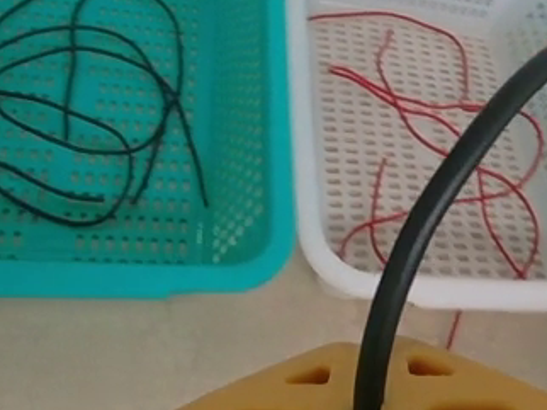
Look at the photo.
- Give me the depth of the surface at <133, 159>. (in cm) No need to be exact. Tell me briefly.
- The surface at <133, 159> is at a depth of 46 centimetres.
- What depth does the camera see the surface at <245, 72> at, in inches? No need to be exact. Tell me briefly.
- In this image, the depth of the surface at <245, 72> is roughly 18 inches.
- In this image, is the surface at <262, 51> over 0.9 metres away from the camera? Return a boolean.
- false
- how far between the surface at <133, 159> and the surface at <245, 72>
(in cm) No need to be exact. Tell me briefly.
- The surface at <133, 159> and the surface at <245, 72> are 10 centimetres apart.
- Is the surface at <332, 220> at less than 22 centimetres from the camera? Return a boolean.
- false
